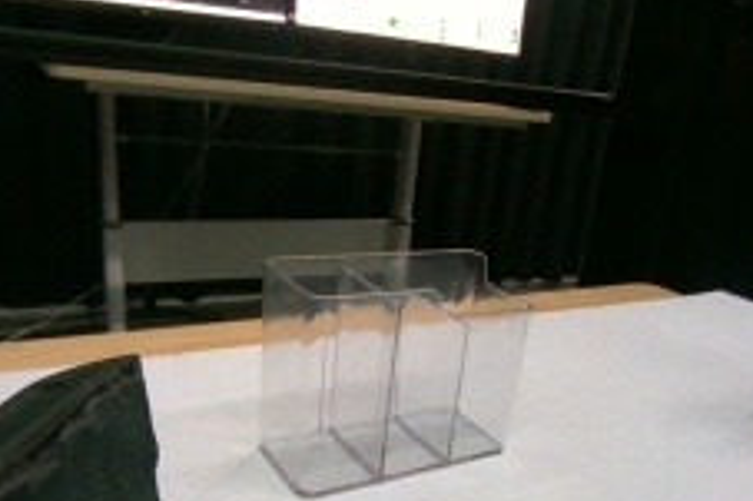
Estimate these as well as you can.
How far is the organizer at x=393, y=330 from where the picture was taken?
0.334 meters
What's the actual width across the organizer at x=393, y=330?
0.133 meters
